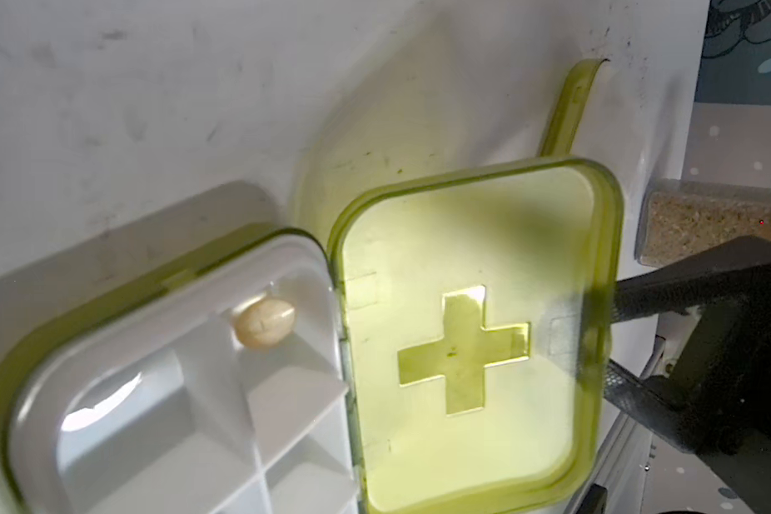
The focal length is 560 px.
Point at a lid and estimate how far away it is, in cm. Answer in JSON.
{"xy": [470, 261], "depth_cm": 13.1}
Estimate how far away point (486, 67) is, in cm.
17.7
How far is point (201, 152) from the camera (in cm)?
10.4
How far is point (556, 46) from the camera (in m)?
0.22
